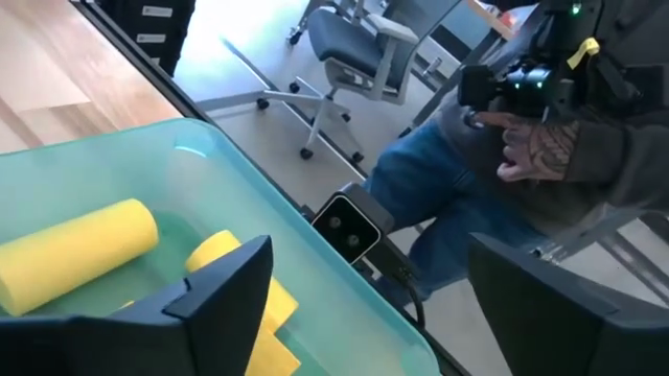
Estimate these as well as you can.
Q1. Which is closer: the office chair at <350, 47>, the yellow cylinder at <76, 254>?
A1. the yellow cylinder

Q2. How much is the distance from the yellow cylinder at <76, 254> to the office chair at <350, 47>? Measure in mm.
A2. about 1435mm

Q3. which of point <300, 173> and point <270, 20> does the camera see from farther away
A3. point <270, 20>

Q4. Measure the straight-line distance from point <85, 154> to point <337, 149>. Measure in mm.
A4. about 1575mm

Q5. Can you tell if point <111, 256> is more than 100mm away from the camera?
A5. yes

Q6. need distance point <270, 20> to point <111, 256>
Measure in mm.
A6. about 2553mm

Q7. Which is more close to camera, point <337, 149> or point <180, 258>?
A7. point <180, 258>

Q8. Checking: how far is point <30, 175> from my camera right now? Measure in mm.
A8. about 133mm

